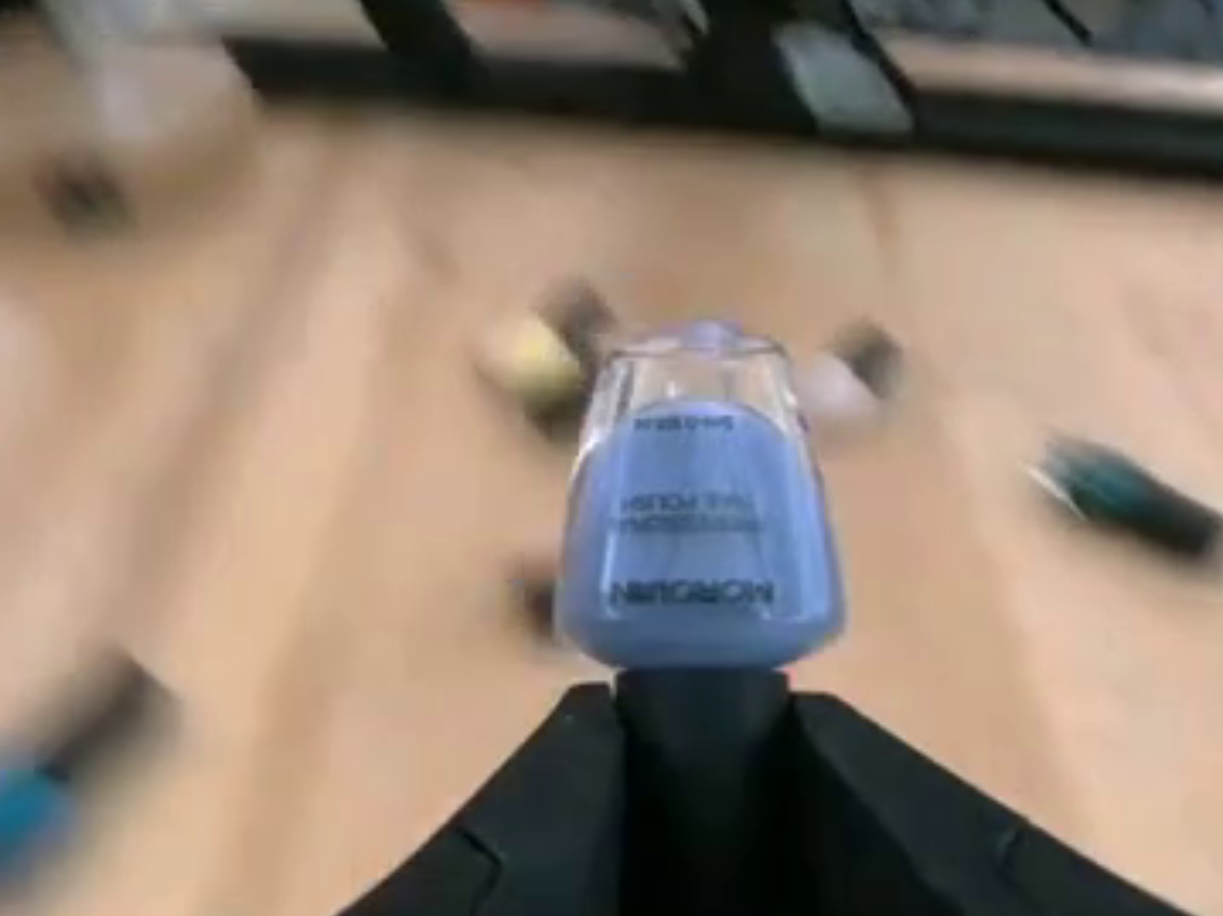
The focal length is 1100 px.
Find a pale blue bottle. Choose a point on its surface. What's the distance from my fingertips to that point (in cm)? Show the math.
Where the fingertips would meet: pixel (691, 733), depth ~ 10.9 cm
Pale blue bottle: pixel (703, 546), depth ~ 9.5 cm
Ahead = object depth - fingertip depth = 9.5 - 10.9 = -1.4 cm
Right of the fingertips ~ 0.0 cm
Down from the fingertips ~ -1.8 cm
Straight-line distance = sqrt(ahead**2 + right**2 + down**2) = sqrt((-1.4)**2 + 0.0**2 + (-1.8)**2) = 2.3 cm
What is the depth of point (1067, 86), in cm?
61.6
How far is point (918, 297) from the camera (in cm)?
45.2
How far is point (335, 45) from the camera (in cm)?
55.2
